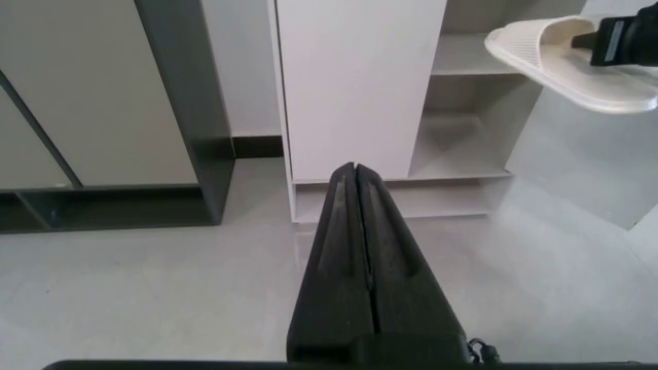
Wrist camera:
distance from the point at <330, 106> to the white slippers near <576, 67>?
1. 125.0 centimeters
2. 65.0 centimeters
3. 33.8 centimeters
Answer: 3
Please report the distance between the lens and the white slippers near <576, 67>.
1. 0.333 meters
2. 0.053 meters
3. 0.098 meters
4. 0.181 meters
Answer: 1
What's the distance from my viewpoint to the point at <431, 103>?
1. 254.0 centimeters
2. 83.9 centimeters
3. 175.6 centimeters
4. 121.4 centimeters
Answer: 2
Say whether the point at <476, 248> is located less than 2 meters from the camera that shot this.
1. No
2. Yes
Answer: 2
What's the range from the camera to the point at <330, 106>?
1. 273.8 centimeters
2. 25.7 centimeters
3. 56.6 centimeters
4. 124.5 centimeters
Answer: 3
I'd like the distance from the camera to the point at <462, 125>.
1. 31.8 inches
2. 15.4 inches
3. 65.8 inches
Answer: 1
